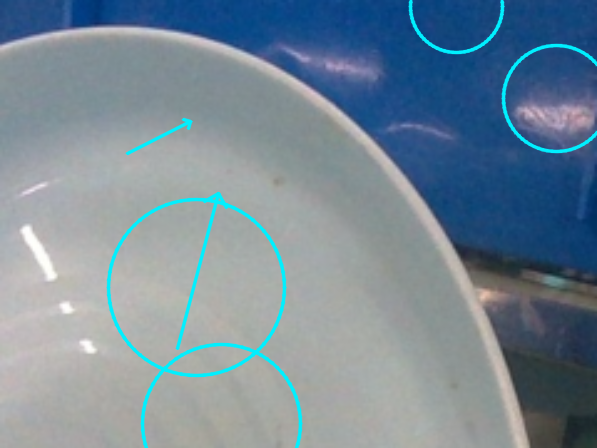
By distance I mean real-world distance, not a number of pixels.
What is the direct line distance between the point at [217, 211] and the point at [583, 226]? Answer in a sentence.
The 3D distance between the point at [217, 211] and the point at [583, 226] comes to 5.3 inches.

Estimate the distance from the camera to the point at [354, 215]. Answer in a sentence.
The z-distance from the camera to the point at [354, 215] is 4.6 inches.

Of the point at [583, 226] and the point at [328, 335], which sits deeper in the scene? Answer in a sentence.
Of the two, the point at [583, 226] and the point at [328, 335], the farther is the point at [583, 226].

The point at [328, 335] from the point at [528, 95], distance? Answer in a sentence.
The estimated distance from the point at [528, 95] to the point at [328, 335] is 5.7 inches.

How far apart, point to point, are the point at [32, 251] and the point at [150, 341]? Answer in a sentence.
The point at [32, 251] and the point at [150, 341] are 1.3 inches apart.

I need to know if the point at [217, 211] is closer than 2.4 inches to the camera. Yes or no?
no

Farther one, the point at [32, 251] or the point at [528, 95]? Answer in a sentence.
Out of the point at [32, 251] and the point at [528, 95], the one further from the camera is the point at [528, 95].

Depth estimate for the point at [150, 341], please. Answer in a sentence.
Seen from the camera, the point at [150, 341] lies at a depth of 5.4 inches.

